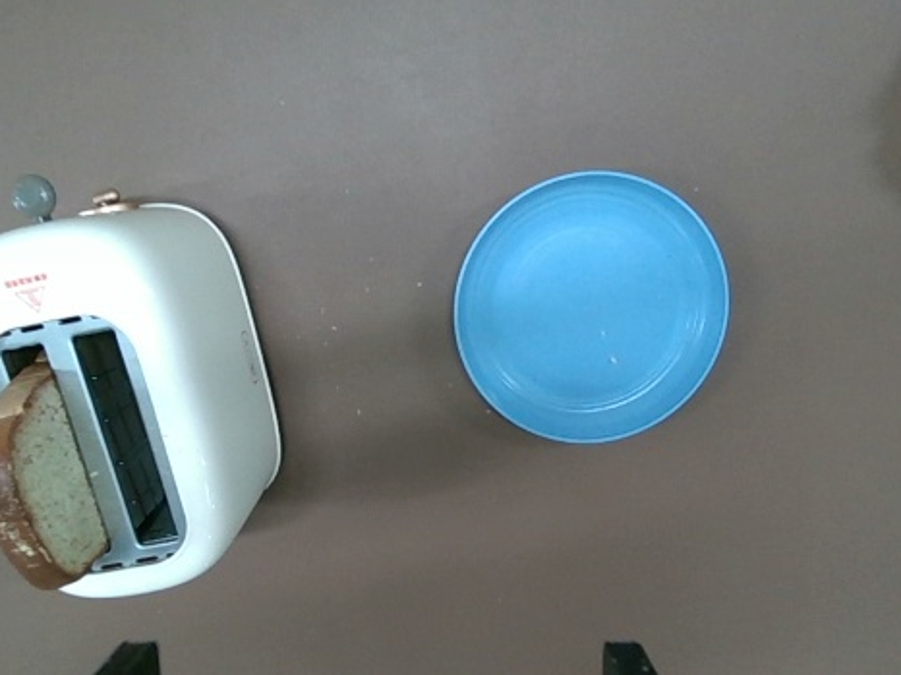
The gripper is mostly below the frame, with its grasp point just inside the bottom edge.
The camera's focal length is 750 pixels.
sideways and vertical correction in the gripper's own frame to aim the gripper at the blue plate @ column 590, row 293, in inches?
Go 5.0 inches to the right and 3.4 inches up.
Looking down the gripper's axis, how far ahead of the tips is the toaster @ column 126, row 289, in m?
About 0.245 metres.
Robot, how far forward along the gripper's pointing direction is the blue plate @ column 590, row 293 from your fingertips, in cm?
Close to 39.6 centimetres.
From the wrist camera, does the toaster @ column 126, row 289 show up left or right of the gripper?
Left, judging by the image.
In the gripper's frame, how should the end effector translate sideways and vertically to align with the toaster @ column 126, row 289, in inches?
Aligning the claw with the toaster @ column 126, row 289 in the gripper frame takes 6.1 inches to the left and 3.4 inches up.
